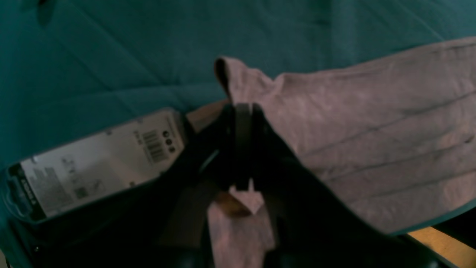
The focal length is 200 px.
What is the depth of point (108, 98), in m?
0.159
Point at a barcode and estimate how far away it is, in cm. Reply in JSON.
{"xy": [153, 142], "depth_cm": 15.0}
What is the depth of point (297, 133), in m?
0.161
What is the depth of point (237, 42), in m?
0.167
